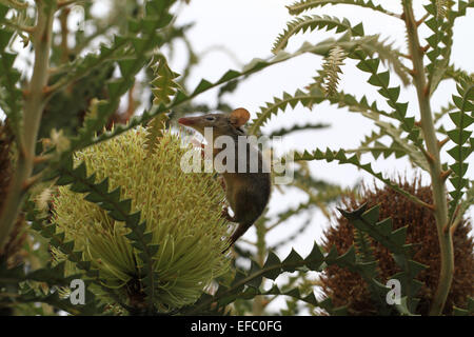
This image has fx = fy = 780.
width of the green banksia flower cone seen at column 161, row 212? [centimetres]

approximately 10.2 cm

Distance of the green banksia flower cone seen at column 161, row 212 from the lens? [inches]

approximately 16.7 in

